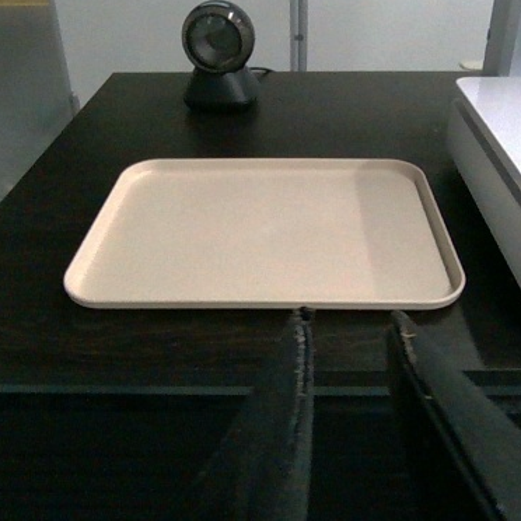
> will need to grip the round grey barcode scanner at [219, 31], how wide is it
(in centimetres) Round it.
8 centimetres
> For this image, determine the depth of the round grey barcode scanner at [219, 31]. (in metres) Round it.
0.70 metres
